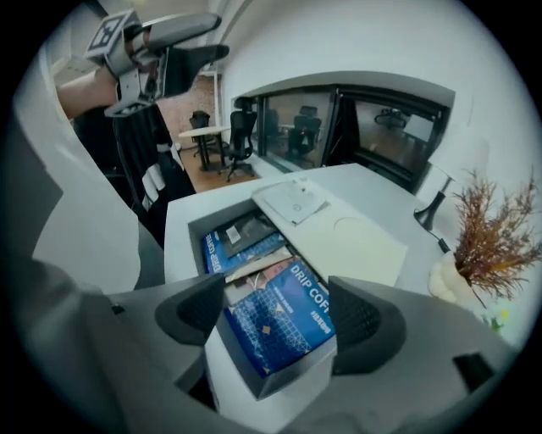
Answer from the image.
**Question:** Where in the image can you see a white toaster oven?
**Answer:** Not found.

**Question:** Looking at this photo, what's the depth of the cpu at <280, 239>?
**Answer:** Cpu not visible.

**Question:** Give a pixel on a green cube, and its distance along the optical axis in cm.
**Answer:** Green cube not visible.

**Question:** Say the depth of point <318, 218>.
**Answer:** ~18.7 centimeters.

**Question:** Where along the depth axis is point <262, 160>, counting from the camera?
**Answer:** ~238.8 centimeters.

